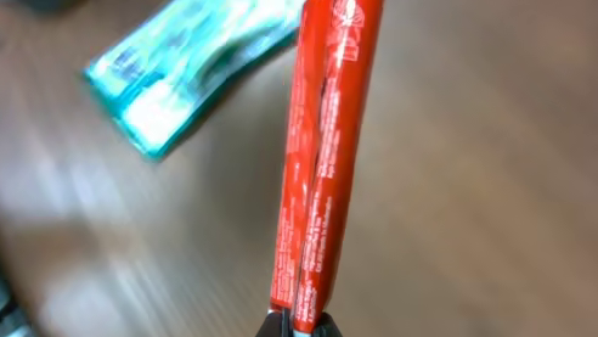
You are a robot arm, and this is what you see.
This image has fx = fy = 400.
Depth to the spot at (28, 335), please. I need it in inches. Say it as you would aloud.
Answer: fifteen inches
Report the depth value at the spot at (82, 232). I need it in inches. Say it as you would aloud.
Answer: sixteen inches
How far are the spot at (34, 326) and the spot at (13, 150) from each other, in inches? Say it as you would aloud.
Answer: eight inches
From this vantage point, how far off is the spot at (13, 150), in inches? Say it as you would aloud.
Answer: eighteen inches
Of the spot at (584, 326) and the spot at (34, 326), which is a longer way from the camera?
Answer: the spot at (34, 326)
If you stretched a string from the spot at (439, 245) straight to the spot at (28, 335), how long would it be, in inches? Say it as you would aloud.
Answer: sixteen inches
Measure how far the spot at (526, 129) and the spot at (584, 326) are from each other. I need it in inches. Say it as you would aloud.
Answer: seven inches
